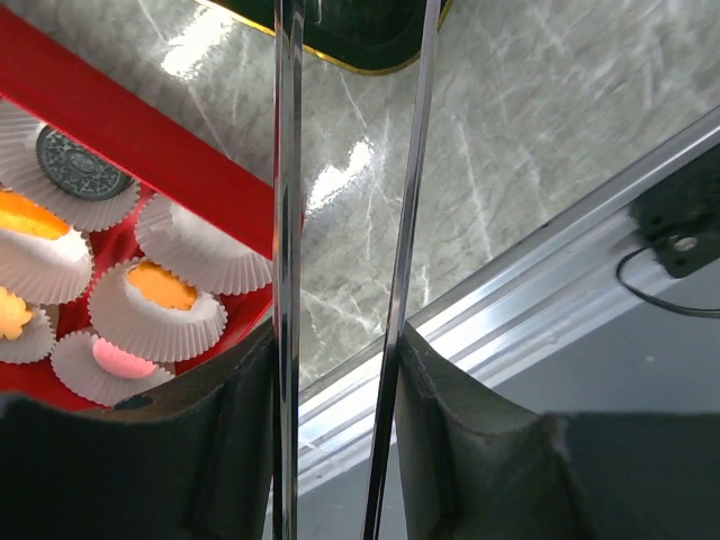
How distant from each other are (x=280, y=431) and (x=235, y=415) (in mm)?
47

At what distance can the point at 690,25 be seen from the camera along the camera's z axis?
0.216 metres

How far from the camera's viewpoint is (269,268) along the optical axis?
262mm

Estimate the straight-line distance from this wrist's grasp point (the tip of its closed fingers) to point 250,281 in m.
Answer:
0.127

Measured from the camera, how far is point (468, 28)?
8.46 inches

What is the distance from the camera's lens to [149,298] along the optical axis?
0.284 m

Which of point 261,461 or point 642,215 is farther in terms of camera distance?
point 642,215

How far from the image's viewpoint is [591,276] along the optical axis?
295 millimetres

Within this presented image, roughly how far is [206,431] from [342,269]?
222 millimetres

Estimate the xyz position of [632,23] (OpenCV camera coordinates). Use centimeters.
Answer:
(13.5, -12.3, 21.5)

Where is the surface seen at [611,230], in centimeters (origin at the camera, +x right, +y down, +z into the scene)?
(16.0, -2.7, 27.7)

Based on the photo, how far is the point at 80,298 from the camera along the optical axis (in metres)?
0.293

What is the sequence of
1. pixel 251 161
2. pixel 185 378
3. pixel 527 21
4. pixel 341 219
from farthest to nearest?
pixel 341 219, pixel 251 161, pixel 527 21, pixel 185 378

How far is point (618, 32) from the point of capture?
0.711 ft

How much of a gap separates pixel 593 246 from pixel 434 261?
0.338ft

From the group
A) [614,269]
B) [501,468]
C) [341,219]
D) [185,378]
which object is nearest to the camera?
[501,468]

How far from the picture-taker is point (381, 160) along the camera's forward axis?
250 mm

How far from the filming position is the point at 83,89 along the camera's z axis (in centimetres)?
20.1

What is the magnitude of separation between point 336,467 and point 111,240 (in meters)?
0.274

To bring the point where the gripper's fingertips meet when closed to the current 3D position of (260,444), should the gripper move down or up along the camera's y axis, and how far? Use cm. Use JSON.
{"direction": "down", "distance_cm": 2.4}

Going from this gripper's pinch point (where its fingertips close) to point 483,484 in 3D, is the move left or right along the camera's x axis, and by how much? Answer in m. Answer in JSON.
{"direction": "right", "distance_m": 0.020}

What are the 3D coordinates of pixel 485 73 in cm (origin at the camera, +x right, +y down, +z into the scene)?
(6.6, -10.3, 22.6)

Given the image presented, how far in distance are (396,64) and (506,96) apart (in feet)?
0.211

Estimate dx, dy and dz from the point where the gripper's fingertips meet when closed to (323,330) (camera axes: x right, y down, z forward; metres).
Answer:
(-0.019, 0.024, 0.168)

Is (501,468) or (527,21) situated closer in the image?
(501,468)
